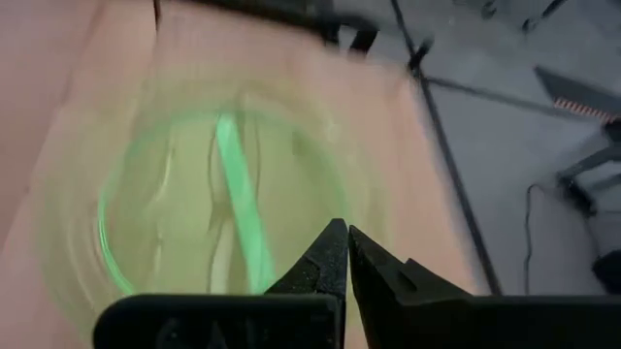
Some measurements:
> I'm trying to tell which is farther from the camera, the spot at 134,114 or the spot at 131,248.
The spot at 134,114
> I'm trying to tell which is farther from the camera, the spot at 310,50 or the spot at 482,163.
The spot at 482,163
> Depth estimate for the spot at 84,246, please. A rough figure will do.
0.25 m
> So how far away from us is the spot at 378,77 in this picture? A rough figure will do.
0.25 m
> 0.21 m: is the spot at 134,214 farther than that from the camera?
Yes
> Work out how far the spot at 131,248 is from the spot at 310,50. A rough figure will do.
0.21 m
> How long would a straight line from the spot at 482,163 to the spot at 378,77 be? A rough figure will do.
1.87 m
